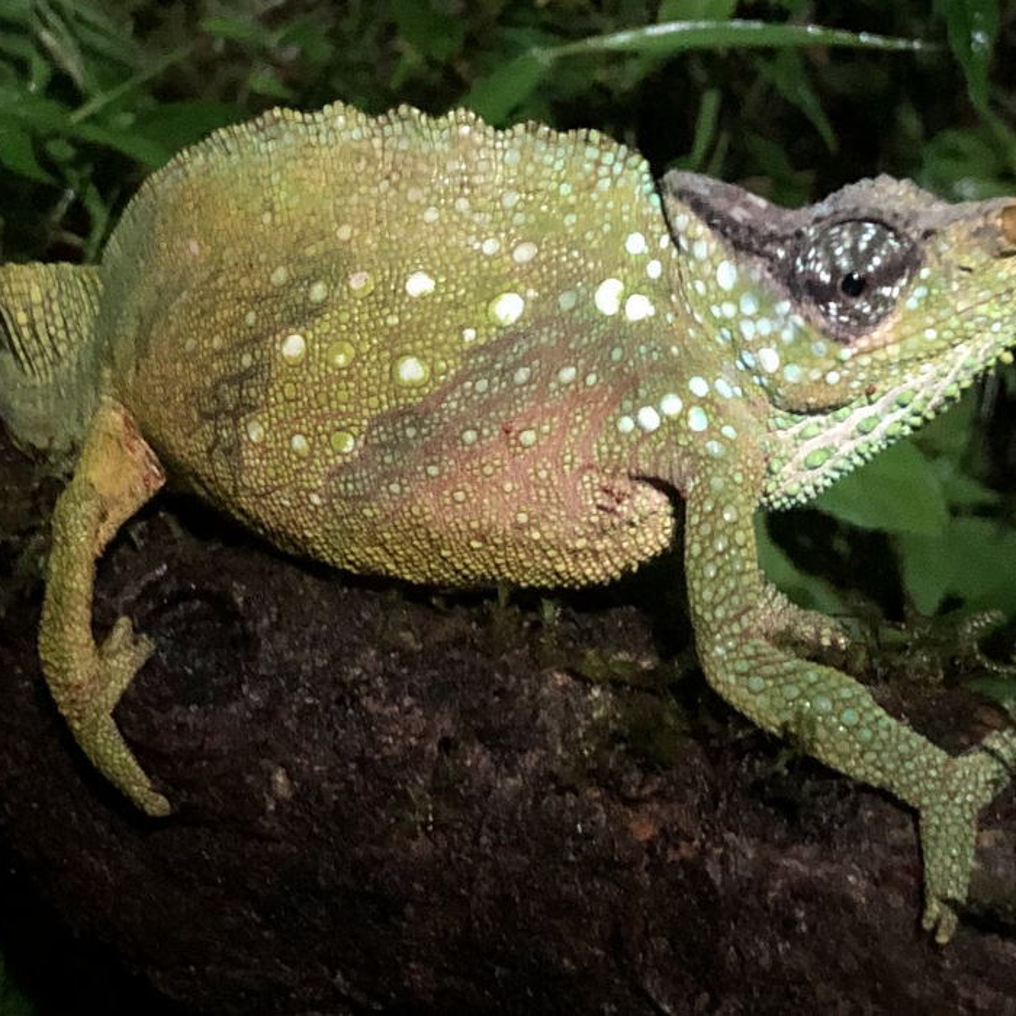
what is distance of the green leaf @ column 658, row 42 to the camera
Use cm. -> ~18.7 cm
